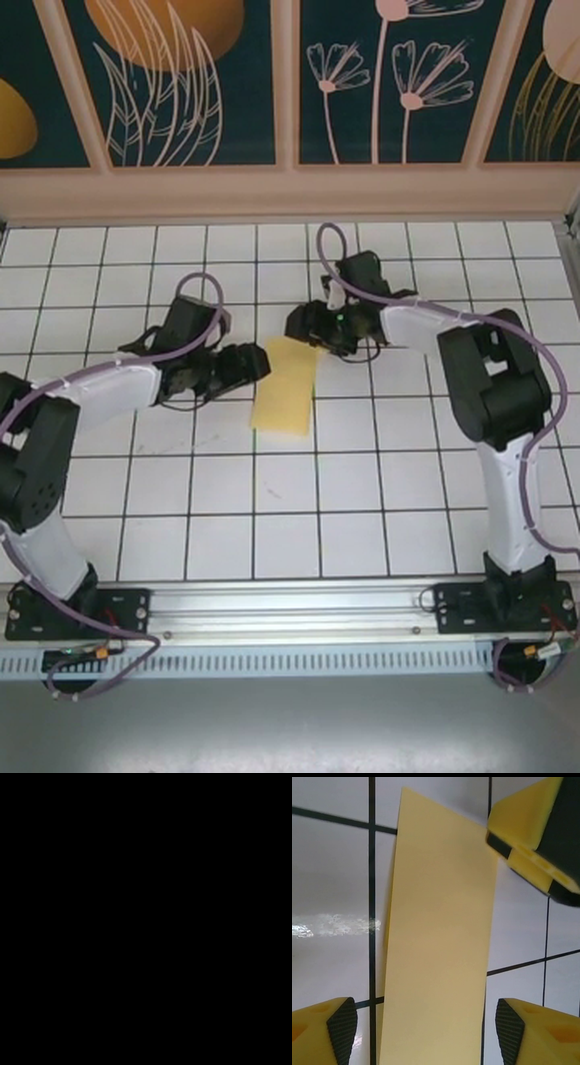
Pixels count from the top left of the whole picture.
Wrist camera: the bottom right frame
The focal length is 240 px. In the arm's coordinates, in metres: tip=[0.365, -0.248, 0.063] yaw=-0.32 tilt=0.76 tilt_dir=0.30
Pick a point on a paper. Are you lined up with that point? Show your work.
Paper: at (439, 951)
Spot straight below the gripper: (369, 978)
Offset right in the image ≈ 0.052 m
Offset up in the image ≈ 0.011 m
Image right, in the arm's axes = (cos(yaw), sin(yaw)) = (cos(-0.32), sin(-0.32)) = (0.949, -0.315)
Image up, in the arm's axes = (-sin(yaw), cos(yaw)) = (0.315, 0.949)
Move = offset right × image right + offset up × image up = 0.052 × (0.949, -0.315) + 0.011 × (0.315, 0.949) = (0.053, -0.006) m
New position = tip + move = (0.365, -0.248) + (0.053, -0.006) = (0.418, -0.254) m
Length of the move = √(0.053² + (-0.006)²) = 0.053 m
Lined up (within 0.02 m)? 0.053 ≥ 0.02, so no
